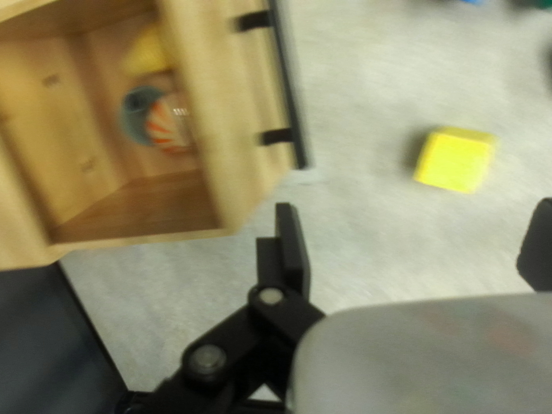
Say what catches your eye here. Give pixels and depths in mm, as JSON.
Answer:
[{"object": "yellow block", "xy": [456, 160], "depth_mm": 306}, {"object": "open drawer", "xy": [223, 114], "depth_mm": 235}]

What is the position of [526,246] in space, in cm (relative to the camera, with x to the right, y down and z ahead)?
(9.2, 1.4, 15.4)

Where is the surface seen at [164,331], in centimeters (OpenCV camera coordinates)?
(-14.8, 16.6, 54.2)

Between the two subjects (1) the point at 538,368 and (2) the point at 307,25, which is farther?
(2) the point at 307,25

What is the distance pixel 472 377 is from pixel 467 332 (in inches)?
0.40

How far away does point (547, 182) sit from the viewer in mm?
318

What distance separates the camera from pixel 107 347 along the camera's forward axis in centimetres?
60.0

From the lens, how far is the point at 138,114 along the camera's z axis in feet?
1.188

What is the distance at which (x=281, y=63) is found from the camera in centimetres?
26.7

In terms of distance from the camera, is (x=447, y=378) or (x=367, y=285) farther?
(x=367, y=285)

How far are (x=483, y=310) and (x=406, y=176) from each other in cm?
28.3

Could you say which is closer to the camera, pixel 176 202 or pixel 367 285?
pixel 176 202

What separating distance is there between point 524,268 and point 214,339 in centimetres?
12.1

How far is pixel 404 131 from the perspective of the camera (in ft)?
1.102

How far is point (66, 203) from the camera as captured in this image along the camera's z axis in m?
0.337

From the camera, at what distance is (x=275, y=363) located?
0.107 metres

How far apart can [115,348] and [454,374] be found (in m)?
0.614

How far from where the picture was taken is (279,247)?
0.407 feet
